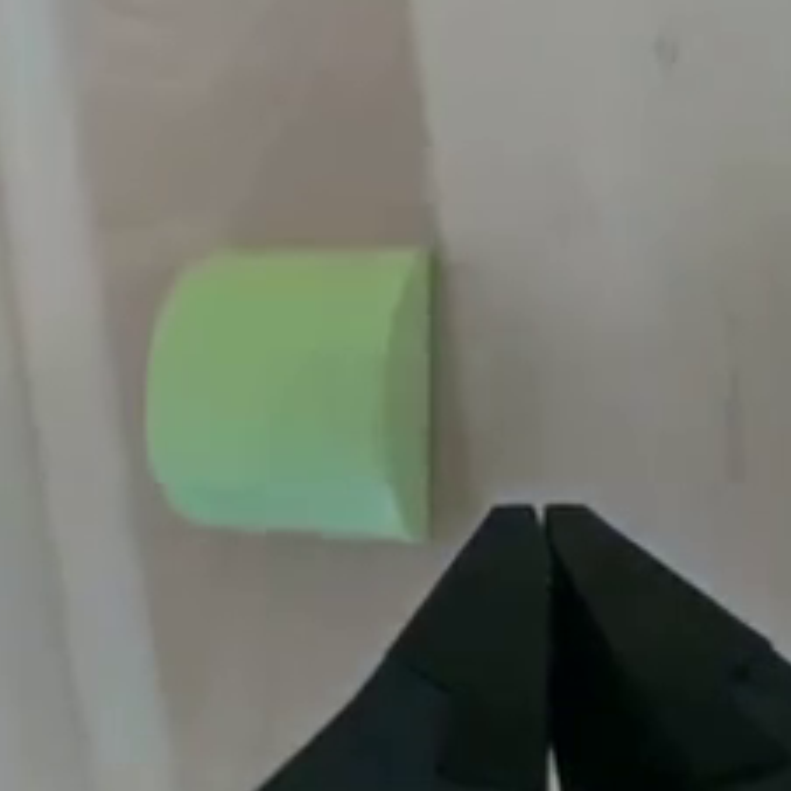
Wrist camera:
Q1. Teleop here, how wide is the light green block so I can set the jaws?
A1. 3.3 cm.

